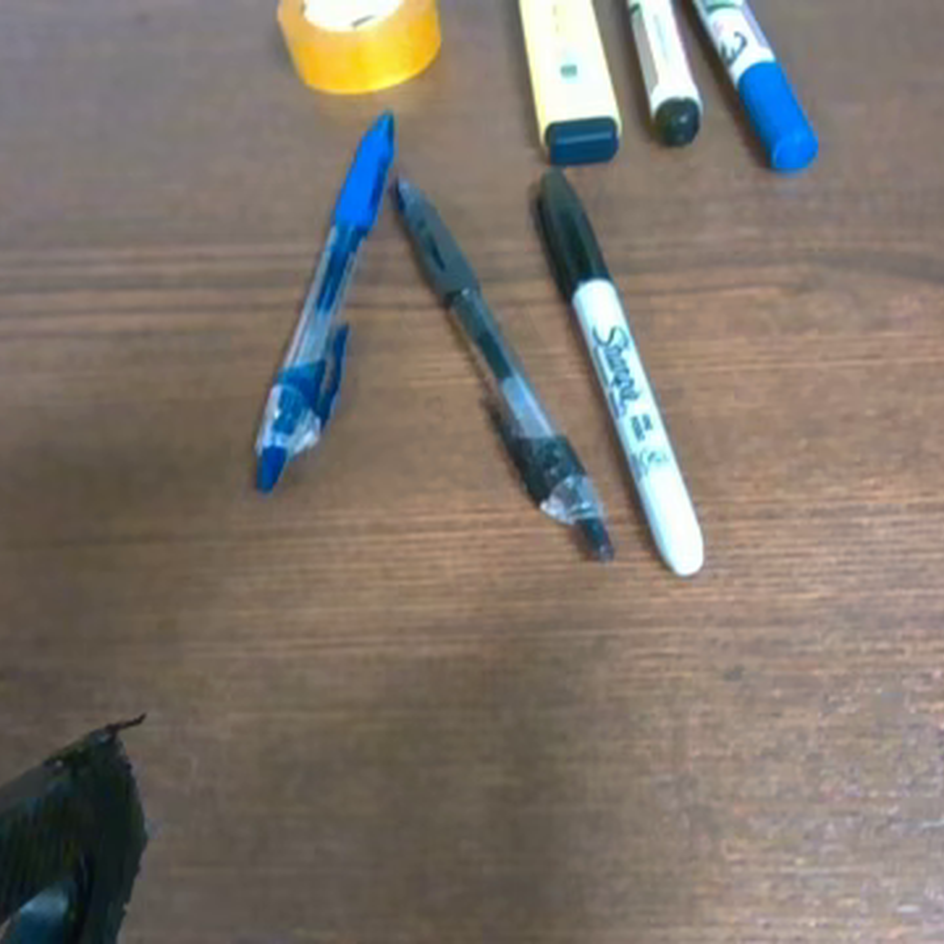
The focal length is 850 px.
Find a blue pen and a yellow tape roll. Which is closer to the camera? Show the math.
Blue pen: at (308, 381), depth ≈ 22.5 cm
Yellow tape roll: at (360, 40), depth ≈ 28.9 cm
Compare the depths: 22.5 < 28.9
Closer to the camera: blue pen
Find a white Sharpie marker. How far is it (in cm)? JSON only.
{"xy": [562, 221], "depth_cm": 24.9}
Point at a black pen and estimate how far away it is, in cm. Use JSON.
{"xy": [541, 449], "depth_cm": 21.4}
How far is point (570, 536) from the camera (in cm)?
20.8
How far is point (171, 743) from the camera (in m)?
0.186
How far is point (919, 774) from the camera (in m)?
0.176
